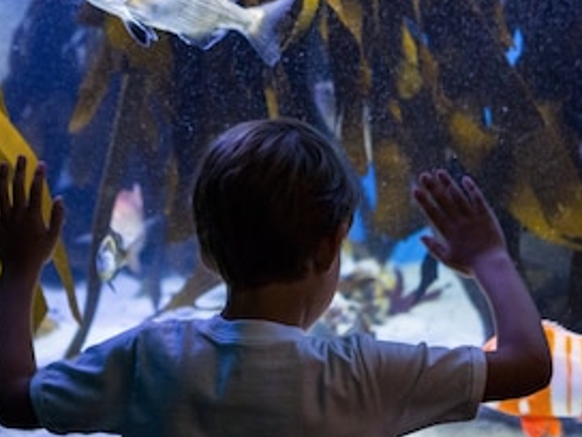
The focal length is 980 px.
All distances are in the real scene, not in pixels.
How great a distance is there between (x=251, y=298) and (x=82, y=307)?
2604 mm

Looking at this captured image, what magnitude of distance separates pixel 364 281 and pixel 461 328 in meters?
0.46

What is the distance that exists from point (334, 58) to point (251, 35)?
0.56 meters

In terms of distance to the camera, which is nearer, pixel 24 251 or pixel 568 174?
pixel 24 251

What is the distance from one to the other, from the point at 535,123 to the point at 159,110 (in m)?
1.38

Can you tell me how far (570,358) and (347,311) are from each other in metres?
1.70

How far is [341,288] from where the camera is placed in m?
4.51

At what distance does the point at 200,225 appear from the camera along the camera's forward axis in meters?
1.42

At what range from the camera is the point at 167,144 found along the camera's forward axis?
363 centimetres

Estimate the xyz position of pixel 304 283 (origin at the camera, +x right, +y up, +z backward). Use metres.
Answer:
(0.02, -0.09, -1.44)

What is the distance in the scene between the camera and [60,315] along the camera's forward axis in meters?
3.93

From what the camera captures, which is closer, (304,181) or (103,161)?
(304,181)

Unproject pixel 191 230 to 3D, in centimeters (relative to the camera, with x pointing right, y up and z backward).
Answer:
(-38, -4, -378)

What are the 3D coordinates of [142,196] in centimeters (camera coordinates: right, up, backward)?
(-57, 9, -371)

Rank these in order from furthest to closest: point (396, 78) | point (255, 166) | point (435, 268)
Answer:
point (435, 268) → point (396, 78) → point (255, 166)

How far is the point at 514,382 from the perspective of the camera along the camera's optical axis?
4.66ft

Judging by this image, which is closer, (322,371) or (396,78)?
(322,371)

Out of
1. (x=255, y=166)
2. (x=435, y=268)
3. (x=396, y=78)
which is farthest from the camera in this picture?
(x=435, y=268)

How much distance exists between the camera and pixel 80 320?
3648 millimetres

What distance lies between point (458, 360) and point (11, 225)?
679 mm

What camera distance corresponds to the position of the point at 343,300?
4543mm

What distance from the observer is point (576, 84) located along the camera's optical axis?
12.3ft

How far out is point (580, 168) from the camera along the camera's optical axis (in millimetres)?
3786
